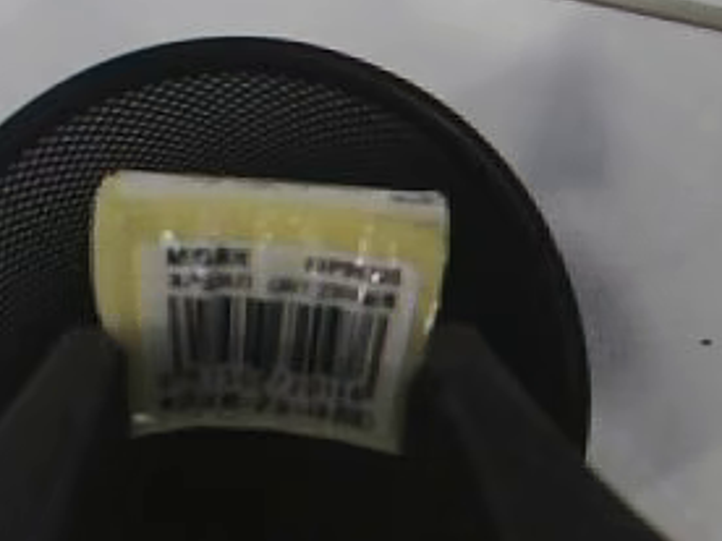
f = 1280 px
> For my lab report, what is the width of the yellow eraser?
29 mm
> Give me the depth of the yellow eraser.
111 mm
